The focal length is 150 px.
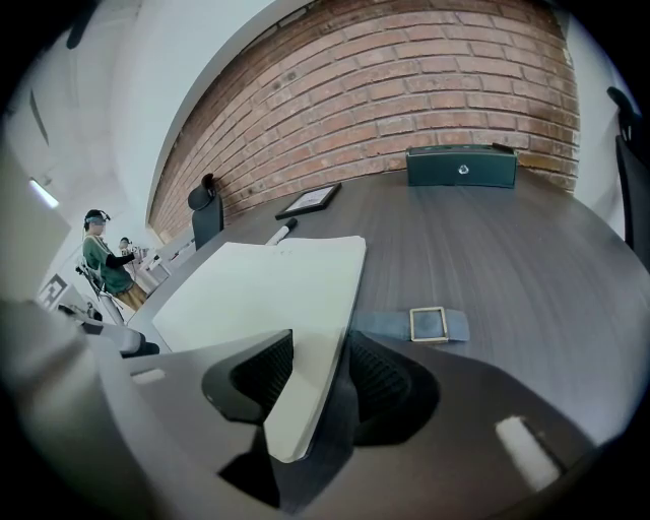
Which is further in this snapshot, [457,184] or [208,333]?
[457,184]

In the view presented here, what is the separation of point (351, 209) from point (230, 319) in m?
0.277

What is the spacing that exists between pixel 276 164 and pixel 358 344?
726 millimetres

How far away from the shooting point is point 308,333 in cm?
12.6

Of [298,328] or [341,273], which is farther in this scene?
[341,273]

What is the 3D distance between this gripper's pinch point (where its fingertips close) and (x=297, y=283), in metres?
0.055

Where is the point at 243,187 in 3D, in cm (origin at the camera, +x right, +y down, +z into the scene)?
(-44.9, -38.5, 74.6)

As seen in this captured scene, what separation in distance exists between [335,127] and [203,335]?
633 mm

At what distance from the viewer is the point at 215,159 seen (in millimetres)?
679

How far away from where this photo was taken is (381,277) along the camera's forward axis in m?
0.144

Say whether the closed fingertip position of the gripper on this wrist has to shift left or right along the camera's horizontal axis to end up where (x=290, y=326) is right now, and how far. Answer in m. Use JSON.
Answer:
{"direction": "left", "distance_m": 0.020}

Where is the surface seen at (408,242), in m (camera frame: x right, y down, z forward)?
(0.101, -0.018, 0.170)

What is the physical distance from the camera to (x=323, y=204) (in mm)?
352

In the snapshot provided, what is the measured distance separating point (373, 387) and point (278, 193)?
77.5 centimetres

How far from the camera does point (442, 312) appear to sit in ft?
0.291

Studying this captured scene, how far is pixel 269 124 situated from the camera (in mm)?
483

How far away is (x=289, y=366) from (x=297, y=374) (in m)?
0.021

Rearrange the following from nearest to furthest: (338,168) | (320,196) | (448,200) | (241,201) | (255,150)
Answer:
(448,200) < (320,196) < (338,168) < (255,150) < (241,201)

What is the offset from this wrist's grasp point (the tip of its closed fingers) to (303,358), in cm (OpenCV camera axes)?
(-1.0, 2.9, 0.3)

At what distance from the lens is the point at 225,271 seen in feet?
0.613

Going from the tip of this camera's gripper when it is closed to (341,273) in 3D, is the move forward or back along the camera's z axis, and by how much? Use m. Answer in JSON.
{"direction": "forward", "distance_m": 0.047}

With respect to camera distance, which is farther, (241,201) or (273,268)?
(241,201)

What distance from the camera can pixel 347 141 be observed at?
450mm

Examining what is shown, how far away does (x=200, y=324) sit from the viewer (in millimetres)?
139

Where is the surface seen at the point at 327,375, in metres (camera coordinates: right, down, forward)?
(0.002, 0.079, 0.087)

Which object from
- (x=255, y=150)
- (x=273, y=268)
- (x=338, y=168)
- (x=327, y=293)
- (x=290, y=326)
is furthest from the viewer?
(x=255, y=150)

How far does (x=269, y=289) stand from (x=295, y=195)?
56.3 cm
